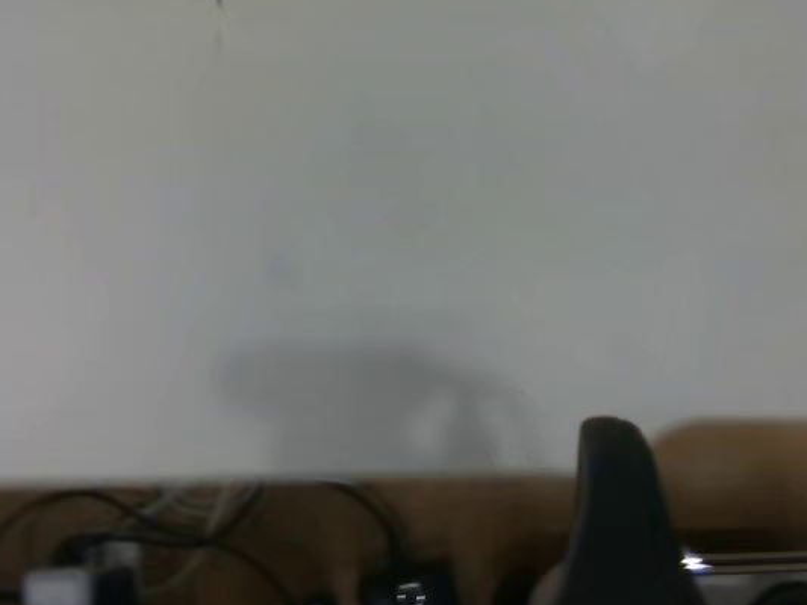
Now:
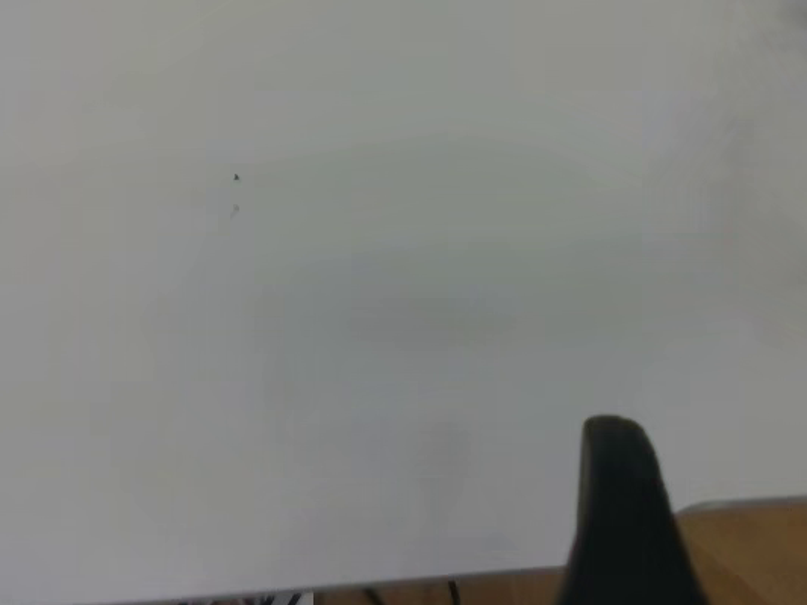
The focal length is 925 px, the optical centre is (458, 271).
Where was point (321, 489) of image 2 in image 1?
[311, 376]
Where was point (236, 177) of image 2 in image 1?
[220, 2]
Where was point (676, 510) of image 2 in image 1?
[663, 422]
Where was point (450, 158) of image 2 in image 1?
[466, 4]
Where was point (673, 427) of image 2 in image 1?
[672, 338]
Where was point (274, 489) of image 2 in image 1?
[263, 372]
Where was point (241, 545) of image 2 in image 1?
[229, 425]
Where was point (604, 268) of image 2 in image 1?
[625, 157]
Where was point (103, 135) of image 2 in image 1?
out of view
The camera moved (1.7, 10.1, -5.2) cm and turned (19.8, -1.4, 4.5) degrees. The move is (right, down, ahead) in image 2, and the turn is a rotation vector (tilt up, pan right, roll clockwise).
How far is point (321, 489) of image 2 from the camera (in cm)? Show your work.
In image 1: (311, 376)
Lens distortion: small
Corrected for the turn = (311, 376) rotated by (-19.8, 1.4, -4.5) degrees = (343, 738)
Disparity in y = 738 - 489 = 249 px
Pixels from centre = 738 - 271 = 467 px
Depth = (focal length * move down - pixels from centre * move ahead) / disparity = (925 * 10.1 - 467 * (-5.2)) / 249 = (9342.5 - (-2428.4)) / 249 = 11770.9 / 249 = 47.3 cm
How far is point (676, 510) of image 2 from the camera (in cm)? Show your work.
In image 1: (663, 422)
Lens distortion: small
Corrected for the turn = (663, 422) rotated by (-19.8, 1.4, -4.5) degrees = (741, 766)
Disparity in y = 766 - 510 = 256 px
Pixels from centre = 766 - 271 = 495 px
Depth = (focal length * move down - pixels from centre * move ahead) / disparity = (925 * 10.1 - 495 * (-5.2)) / 256 = (9342.5 - (-2574)) / 256 = 11916.5 / 256 = 46.5 cm
